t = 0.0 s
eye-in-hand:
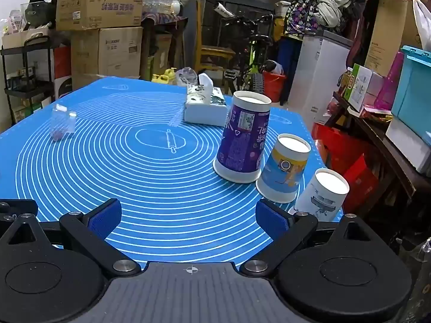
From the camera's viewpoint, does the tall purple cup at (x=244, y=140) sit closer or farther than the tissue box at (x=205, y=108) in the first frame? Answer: closer
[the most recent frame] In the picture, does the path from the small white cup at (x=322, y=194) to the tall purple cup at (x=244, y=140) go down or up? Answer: up
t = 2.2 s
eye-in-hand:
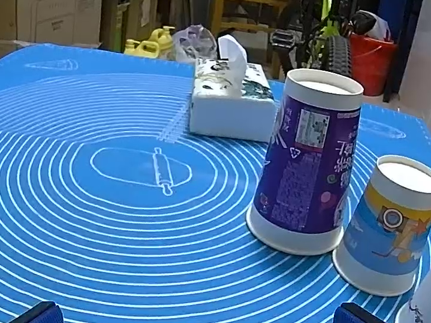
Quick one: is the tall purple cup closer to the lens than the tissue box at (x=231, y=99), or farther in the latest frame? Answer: closer
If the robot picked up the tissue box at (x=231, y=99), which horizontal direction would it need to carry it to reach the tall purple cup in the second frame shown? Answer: right
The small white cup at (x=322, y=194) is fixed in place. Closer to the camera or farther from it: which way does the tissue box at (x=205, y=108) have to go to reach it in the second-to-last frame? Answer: closer
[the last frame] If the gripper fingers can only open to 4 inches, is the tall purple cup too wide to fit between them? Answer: no
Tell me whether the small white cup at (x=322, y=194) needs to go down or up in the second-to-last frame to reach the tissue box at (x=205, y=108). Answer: up
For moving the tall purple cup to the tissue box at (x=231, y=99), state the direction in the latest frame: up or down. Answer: up
